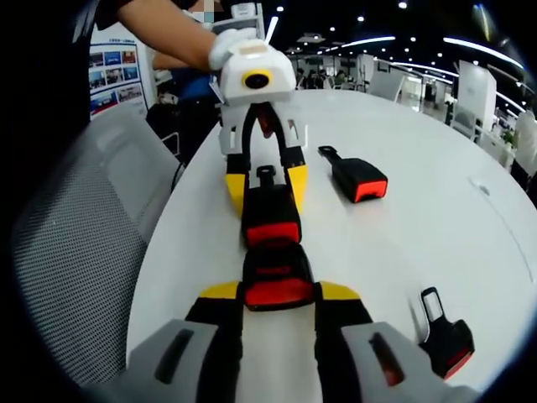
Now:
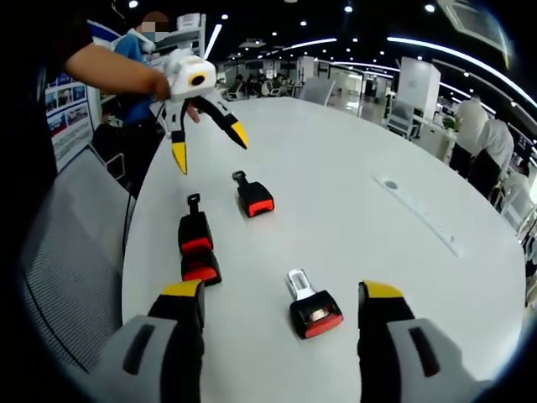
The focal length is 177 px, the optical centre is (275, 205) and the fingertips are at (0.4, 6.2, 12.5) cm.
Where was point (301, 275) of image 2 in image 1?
[435, 298]
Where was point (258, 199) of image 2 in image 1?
[367, 178]
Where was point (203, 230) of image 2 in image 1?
[286, 212]
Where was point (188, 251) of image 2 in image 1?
[258, 241]
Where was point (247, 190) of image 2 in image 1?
[346, 165]
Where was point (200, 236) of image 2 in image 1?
[281, 220]
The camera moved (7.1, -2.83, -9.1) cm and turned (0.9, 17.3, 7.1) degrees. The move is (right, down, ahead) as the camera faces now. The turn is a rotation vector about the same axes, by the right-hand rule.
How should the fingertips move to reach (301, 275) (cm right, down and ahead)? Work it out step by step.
Match in image 1: (435, 298)
Lens distortion: too large to triangulate
Depth ~ 21.4 cm
Right of the camera ~ 3.3 cm
Down from the camera ~ 9.1 cm
Offset = (right, down, depth) - fingertips = (3.3, 9.1, 21.4) - (0.4, 6.2, 12.5) = (2.9, 2.9, 8.9) cm
Between the fingers? no
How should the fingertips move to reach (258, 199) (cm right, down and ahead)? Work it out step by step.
Match in image 1: (367, 178)
Lens distortion: too large to triangulate
Depth ~ 29.1 cm
Right of the camera = (x - centre x) * depth / focal length = (258 - 275) * 29.1 / 177 = -2.8 cm
Down from the camera = (y - centre y) * depth / focal length = (199 - 205) * 29.1 / 177 = -1.0 cm
Offset = (right, down, depth) - fingertips = (-2.8, -1.0, 29.1) - (0.4, 6.2, 12.5) = (-3.2, -7.2, 16.6) cm
Between the fingers? no
